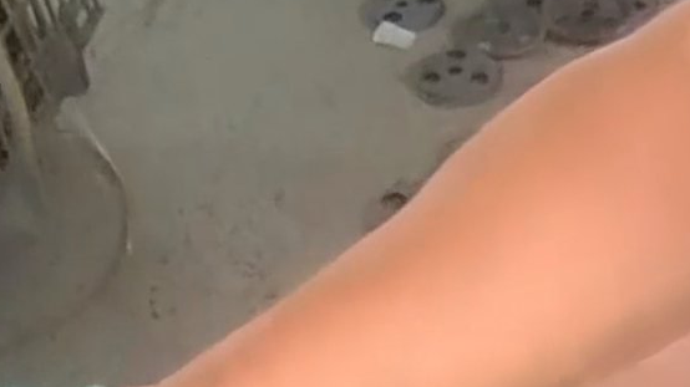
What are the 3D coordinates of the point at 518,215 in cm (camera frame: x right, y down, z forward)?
(5.8, 0.7, 31.6)

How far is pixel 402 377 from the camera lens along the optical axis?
0.306 m

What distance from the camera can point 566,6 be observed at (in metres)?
1.336

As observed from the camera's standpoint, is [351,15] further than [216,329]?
Yes

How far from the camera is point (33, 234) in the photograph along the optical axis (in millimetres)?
1026

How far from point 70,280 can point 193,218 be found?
0.155 m

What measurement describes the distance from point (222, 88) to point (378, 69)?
20.9cm

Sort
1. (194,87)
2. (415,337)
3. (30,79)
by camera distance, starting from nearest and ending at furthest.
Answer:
(415,337), (30,79), (194,87)

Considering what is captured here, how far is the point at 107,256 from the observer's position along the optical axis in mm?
1041

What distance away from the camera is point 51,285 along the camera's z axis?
1008 mm

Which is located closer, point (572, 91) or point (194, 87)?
point (572, 91)

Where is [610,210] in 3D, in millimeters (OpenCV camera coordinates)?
(87, 6, 311)

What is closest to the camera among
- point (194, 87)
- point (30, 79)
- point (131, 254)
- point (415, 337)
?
point (415, 337)

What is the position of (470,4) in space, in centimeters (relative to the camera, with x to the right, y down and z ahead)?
(18.3, -27.6, 137.6)

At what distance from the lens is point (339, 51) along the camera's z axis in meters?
1.303

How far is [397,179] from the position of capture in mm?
1132

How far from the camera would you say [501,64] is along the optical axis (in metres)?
1.262

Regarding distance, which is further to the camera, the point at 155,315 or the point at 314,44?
the point at 314,44

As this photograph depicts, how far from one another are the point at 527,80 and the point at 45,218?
628mm

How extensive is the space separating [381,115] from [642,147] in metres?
0.895

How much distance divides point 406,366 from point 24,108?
2.403 feet

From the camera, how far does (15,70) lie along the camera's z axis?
0.934 metres

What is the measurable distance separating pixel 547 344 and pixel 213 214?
0.815m
